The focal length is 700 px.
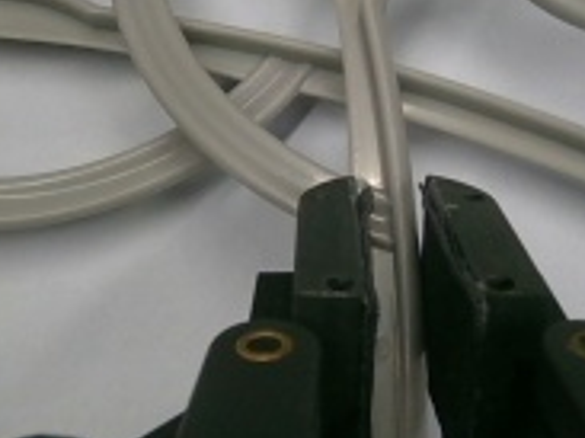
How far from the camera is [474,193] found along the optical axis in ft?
0.305

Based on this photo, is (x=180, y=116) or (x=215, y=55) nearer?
(x=180, y=116)

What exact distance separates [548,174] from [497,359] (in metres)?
0.071

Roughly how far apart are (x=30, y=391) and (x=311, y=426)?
3.10 inches

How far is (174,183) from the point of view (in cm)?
12.8

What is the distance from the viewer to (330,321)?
7.4 centimetres

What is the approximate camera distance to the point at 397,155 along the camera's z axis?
0.324 ft

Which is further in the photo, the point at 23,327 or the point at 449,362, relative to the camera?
the point at 23,327

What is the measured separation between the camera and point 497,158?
0.135 meters

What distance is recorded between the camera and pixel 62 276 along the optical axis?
0.420 feet

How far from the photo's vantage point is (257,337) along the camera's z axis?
0.232 feet

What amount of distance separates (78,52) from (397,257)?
0.280ft

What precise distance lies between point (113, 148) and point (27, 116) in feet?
0.062

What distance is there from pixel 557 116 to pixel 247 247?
0.225 ft

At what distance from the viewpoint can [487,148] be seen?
0.131 metres

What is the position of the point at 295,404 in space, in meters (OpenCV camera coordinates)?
(0.000, 0.016, 0.061)

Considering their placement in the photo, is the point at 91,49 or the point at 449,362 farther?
the point at 91,49

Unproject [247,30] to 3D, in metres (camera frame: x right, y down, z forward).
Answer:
(-0.009, -0.036, 0.134)

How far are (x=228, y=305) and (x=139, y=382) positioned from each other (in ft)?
0.066

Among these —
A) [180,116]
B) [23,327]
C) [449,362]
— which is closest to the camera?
[449,362]

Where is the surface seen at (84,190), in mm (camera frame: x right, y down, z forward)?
(-37, -5, 125)

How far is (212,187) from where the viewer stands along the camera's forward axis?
0.438 ft

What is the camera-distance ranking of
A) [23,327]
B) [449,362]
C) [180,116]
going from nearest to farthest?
[449,362], [180,116], [23,327]
